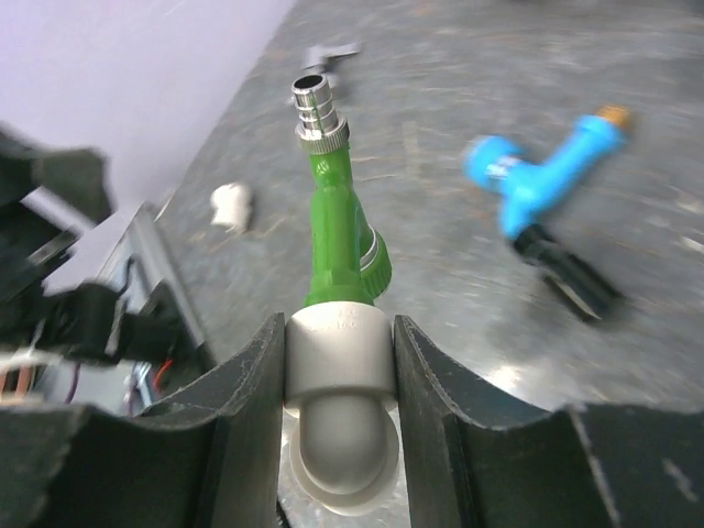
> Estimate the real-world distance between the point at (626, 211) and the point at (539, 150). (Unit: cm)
7.9 centimetres
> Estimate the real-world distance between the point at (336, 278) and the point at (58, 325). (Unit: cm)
40.6 centimetres
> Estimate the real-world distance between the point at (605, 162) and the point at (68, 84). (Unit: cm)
67.0 centimetres
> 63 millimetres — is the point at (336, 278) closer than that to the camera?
no
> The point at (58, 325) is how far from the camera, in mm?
431 millimetres
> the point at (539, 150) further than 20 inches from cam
no
